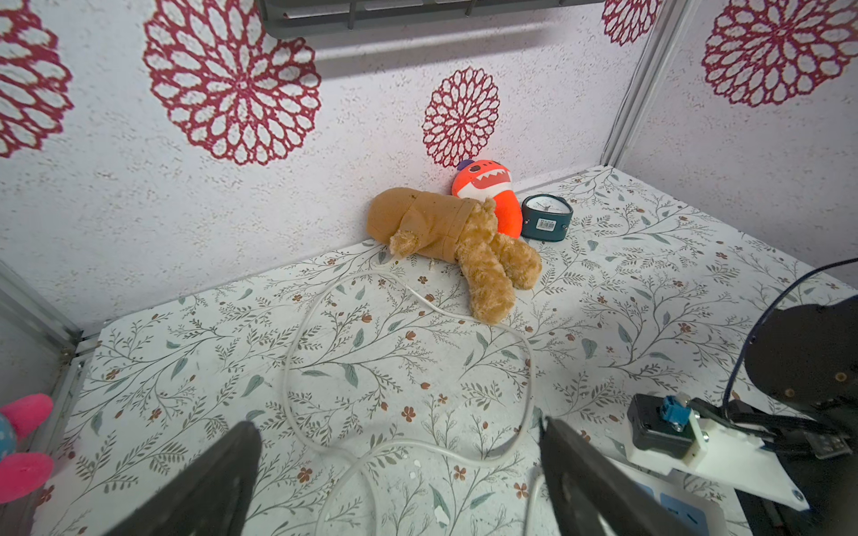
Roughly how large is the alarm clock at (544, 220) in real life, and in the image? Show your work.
True size ~ 8.5 cm
Edge pixels: (541, 240), (549, 194)
Apparent size = sqrt((549 - 541)**2 + (240 - 194)**2) = 47 px
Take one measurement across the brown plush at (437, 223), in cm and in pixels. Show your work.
True size ~ 27.3 cm
Edge pixels: (391, 188), (523, 288)
Apparent size = sqrt((523 - 391)**2 + (288 - 188)**2) = 166 px
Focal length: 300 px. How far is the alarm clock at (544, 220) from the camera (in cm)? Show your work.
Distance from the camera = focal length * true size / apparent size = 300 * 8.5 / 47 = 54.3 cm
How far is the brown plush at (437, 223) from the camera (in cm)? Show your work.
Distance from the camera = focal length * true size / apparent size = 300 * 27.3 / 166 = 49.3 cm
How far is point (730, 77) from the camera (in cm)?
58.4
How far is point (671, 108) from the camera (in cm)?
68.5
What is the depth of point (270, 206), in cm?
51.0
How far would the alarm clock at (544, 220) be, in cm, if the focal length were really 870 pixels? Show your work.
Distance from the camera = focal length * true size / apparent size = 870 * 8.5 / 47 = 157.3 cm
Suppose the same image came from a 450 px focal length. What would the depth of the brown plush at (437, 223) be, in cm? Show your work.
Distance from the camera = focal length * true size / apparent size = 450 * 27.3 / 166 = 74.0 cm
